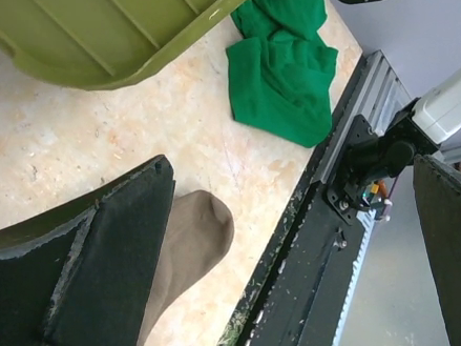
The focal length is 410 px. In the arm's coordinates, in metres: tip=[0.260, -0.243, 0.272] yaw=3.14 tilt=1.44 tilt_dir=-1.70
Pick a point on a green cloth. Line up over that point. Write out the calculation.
Green cloth: at (281, 65)
Where the gripper would land: (64, 260)
Gap right in the picture ≈ 0.205 m
Gap up in the picture ≈ 0.279 m
Picture right, in the arm's axes = (cos(yaw), sin(yaw)) = (cos(3.14), sin(3.14)) = (-1.000, 0.002)
Picture up, in the arm's axes = (-sin(yaw), cos(yaw)) = (-0.002, -1.000)
Move = gap right * picture right + gap up * picture up = 0.205 * (-1.000, 0.002) + 0.279 * (-0.002, -1.000) = (-0.206, -0.279) m
Target = tip + move = (0.260, -0.243) + (-0.206, -0.279) = (0.054, -0.522) m
Length of the move = sqrt((-0.206)^2 + (-0.279)^2) = 0.347 m
Lined up to begin with (within 0.02 m)? 0.347 >= 0.02, so no
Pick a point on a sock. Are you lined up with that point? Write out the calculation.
Sock: at (200, 225)
Where the gripper would land: (64, 260)
Gap right in the picture ≈ 0.115 m
Gap up in the picture ≈ 0.048 m
Picture right, in the arm's axes = (cos(yaw), sin(yaw)) = (cos(3.14), sin(3.14)) = (-1.000, 0.002)
Picture up, in the arm's axes = (-sin(yaw), cos(yaw)) = (-0.002, -1.000)
Move = gap right * picture right + gap up * picture up = 0.115 * (-1.000, 0.002) + 0.048 * (-0.002, -1.000) = (-0.115, -0.048) m
Target = tip + move = (0.260, -0.243) + (-0.115, -0.048) = (0.145, -0.291) m
Length of the move = sqrt((-0.115)^2 + (-0.048)^2) = 0.125 m
Lined up (within 0.02 m)? 0.125 >= 0.02, so no
